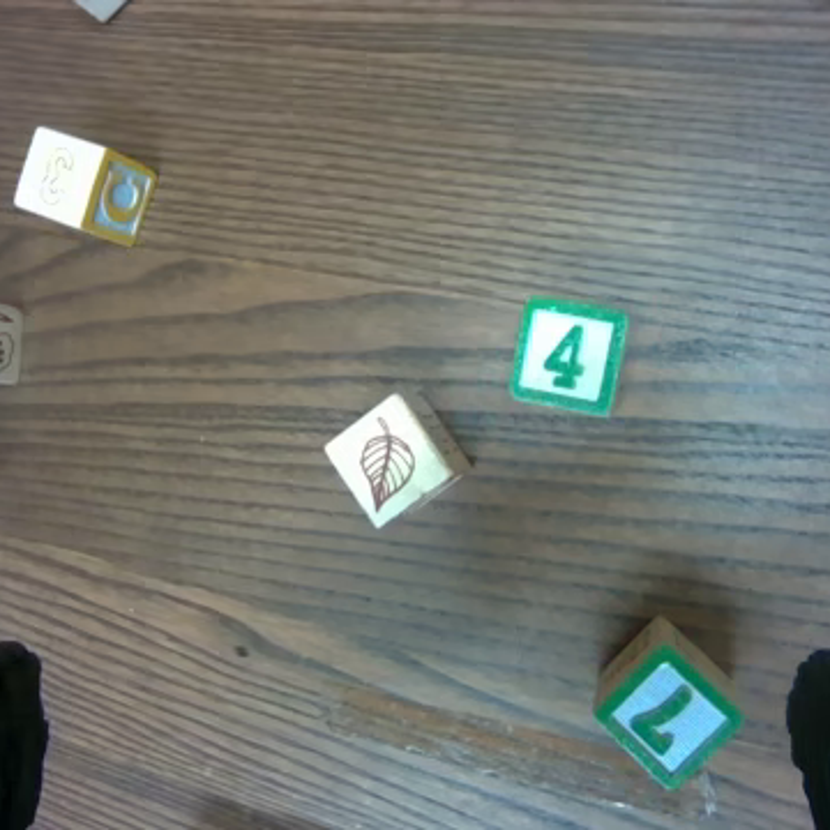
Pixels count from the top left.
Which half of the photo could be discarded by mistake without losing the web cube @ (84,187), left or right?
=> Right.
After a quarter turn to the left, which edge would the green-edged wooden cube @ (570,333) be closer to, the bottom or top?
=> Top.
If the brown leaf drawing were mistakenly moved to exactly where the web cube @ (84,187) is, would it shift to the right or left?
=> Left.
If a plate must go to the right of both the green-edged wooden cube @ (570,333) and the brown leaf drawing in the image, which one must it go beside, the green-edged wooden cube @ (570,333) or the brown leaf drawing?
=> The green-edged wooden cube.
